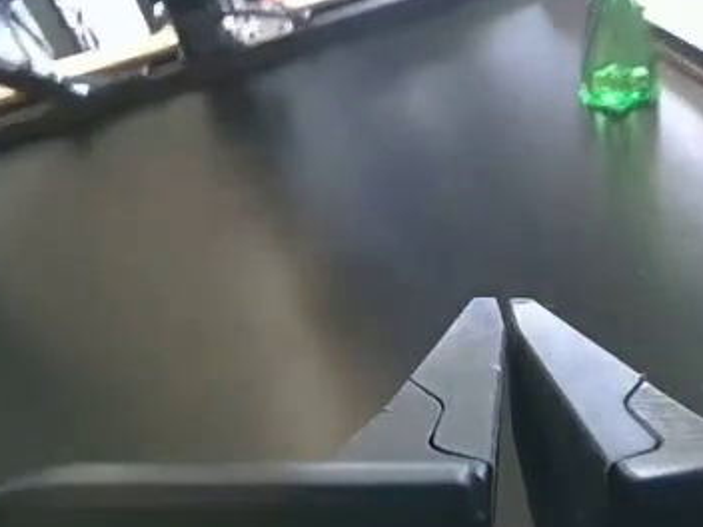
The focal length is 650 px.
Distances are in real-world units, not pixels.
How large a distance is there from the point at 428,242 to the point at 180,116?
0.328m

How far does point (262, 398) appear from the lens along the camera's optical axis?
35.6cm

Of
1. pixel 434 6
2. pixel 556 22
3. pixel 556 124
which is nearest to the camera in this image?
pixel 556 124

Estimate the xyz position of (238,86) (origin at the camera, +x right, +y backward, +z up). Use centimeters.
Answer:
(-10.7, -64.7, 17.3)

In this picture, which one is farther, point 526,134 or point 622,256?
point 526,134

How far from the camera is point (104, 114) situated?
0.670 meters

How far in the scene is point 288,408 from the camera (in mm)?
346

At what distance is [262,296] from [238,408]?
7.9 cm

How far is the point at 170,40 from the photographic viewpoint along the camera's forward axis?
714mm

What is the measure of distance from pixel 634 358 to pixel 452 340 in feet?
0.827

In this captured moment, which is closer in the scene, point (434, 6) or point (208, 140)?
point (208, 140)

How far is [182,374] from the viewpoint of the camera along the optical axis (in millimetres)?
384

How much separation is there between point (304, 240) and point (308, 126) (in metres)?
0.149

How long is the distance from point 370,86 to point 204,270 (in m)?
0.237

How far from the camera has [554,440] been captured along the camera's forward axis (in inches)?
2.94

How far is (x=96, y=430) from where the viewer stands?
1.220ft

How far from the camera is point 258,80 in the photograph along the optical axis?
644 millimetres

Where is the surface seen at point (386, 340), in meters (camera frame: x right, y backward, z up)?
(0.020, -0.358, -0.041)

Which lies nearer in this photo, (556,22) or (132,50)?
(556,22)

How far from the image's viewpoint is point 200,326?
409 mm

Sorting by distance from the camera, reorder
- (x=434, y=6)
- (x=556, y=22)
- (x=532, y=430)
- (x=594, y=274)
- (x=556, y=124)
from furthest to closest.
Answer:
(x=434, y=6), (x=556, y=22), (x=556, y=124), (x=594, y=274), (x=532, y=430)

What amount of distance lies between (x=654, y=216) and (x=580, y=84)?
16.9cm

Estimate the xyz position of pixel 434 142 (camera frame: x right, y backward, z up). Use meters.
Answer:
(0.063, -0.483, 0.091)
